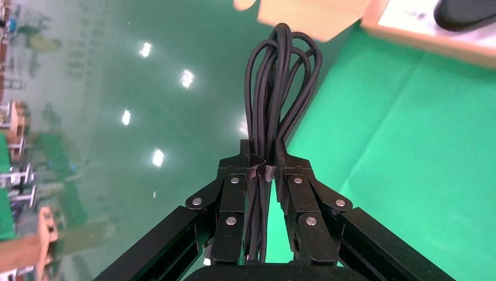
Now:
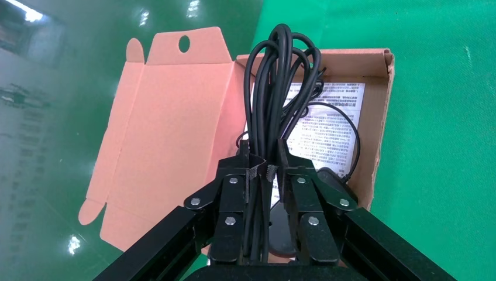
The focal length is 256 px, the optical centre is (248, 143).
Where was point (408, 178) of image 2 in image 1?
out of view
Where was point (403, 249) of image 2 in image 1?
on the gripper
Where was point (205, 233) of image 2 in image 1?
on the gripper
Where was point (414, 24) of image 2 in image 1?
out of view
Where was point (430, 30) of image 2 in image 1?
out of view
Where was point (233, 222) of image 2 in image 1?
on the gripper
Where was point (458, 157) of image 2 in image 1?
out of view
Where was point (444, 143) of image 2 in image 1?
out of view
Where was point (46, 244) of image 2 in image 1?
[180, 47]
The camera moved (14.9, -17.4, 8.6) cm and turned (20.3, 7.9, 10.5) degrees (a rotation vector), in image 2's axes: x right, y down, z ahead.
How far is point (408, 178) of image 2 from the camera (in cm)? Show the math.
In image 1: out of view, so can't triangulate
Depth ~ 22.9 cm
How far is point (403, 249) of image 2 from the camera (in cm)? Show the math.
In image 1: it moves with the camera, so can't triangulate
Depth ~ 8.4 cm
